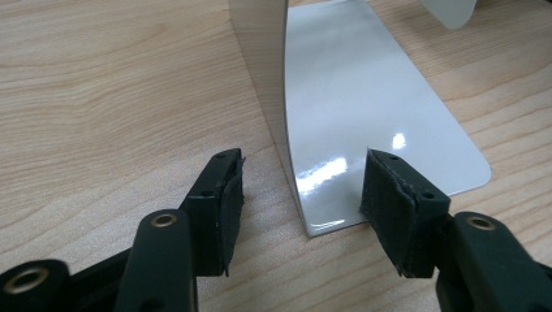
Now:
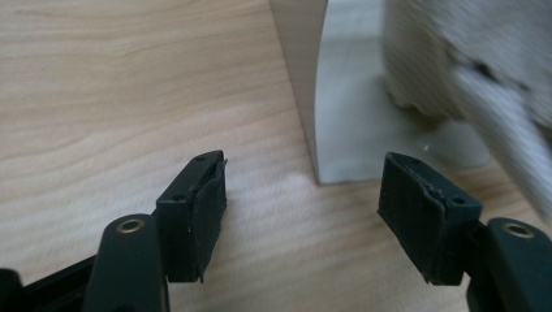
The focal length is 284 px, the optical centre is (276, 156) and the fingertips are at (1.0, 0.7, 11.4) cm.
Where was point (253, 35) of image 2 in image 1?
[222, 65]
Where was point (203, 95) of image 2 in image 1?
[174, 140]
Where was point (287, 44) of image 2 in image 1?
[255, 72]
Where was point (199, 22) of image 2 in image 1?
[166, 56]
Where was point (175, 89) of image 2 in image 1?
[143, 136]
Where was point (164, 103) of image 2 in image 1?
[132, 154]
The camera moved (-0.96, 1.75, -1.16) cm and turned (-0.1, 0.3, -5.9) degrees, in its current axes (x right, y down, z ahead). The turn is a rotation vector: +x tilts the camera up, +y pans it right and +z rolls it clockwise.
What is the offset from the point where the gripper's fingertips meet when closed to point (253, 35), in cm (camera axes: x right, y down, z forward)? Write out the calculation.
Match in image 1: (222, 65)
Lens distortion: small
With the camera's turn undone = (222, 65) rotated by (0.1, -0.3, 5.9) degrees = (230, 59)
Parallax in y = 59 - 35 = 24 px
Pixels from centre = 59 - 156 = -97 px
Depth = (focal length * move down - pixels from centre * move ahead) / parallax = (284 * 1.75 - (-97) * (-1.16)) / 24 = (497 - 112.52) / 24 = 384.48 / 24 = 16.0 cm
Right of the camera = (x - centre x) * depth / focal length = (253 - 276) * 16.0 / 284 = -1.3 cm
Down from the camera = (y - centre y) * depth / focal length = (35 - 156) * 16.0 / 284 = -6.8 cm
From the fingertips = (right, down, depth) - fingertips = (-1.3, -6.8, 16.0) - (1.0, 0.7, 11.4) = (-2.3, -7.5, 4.6) cm
Is that point where the fingertips would close? no
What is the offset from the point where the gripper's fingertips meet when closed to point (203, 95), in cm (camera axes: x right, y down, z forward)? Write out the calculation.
Match in image 1: (174, 140)
Lens distortion: small
With the camera's turn undone = (174, 140) rotated by (0.1, -0.3, 5.9) degrees = (175, 129)
Parallax in y = 129 - 95 = 34 px
Pixels from centre = 129 - 156 = -27 px
Depth = (focal length * move down - pixels from centre * move ahead) / parallax = (284 * 1.75 - (-27) * (-1.16)) / 34 = (497 - 31.32) / 34 = 465.68 / 34 = 13.7 cm
Right of the camera = (x - centre x) * depth / focal length = (203 - 276) * 13.7 / 284 = -3.5 cm
Down from the camera = (y - centre y) * depth / focal length = (95 - 156) * 13.7 / 284 = -2.9 cm
From the fingertips = (right, down, depth) - fingertips = (-3.5, -2.9, 13.7) - (1.0, 0.7, 11.4) = (-4.5, -3.6, 2.3) cm
Is that point where the fingertips would close? no
